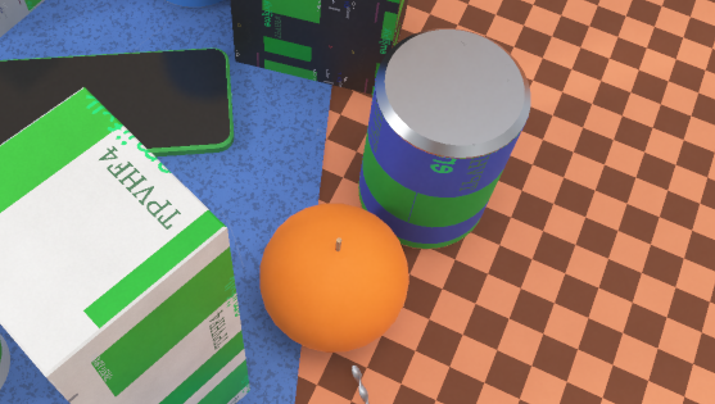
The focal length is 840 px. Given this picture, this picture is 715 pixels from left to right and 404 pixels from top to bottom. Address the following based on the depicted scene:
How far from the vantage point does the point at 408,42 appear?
404mm

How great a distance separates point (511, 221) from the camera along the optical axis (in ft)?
1.604

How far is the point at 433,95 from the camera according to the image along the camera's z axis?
391 mm

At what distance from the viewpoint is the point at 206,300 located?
288mm

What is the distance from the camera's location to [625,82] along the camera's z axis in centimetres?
54.1

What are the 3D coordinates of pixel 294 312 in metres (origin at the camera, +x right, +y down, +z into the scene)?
(-0.030, 0.052, 0.396)

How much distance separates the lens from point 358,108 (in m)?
0.517

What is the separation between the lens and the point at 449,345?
45.2cm

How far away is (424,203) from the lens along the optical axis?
424mm

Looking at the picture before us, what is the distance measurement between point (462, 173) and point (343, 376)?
0.127 metres

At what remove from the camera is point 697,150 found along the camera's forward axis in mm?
521

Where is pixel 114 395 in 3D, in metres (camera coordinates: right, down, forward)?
(-0.083, 0.066, 0.284)

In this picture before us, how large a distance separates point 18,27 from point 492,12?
306mm

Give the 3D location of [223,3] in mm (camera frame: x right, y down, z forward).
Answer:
(-87, -130, 545)

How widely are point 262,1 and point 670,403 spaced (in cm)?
30.8
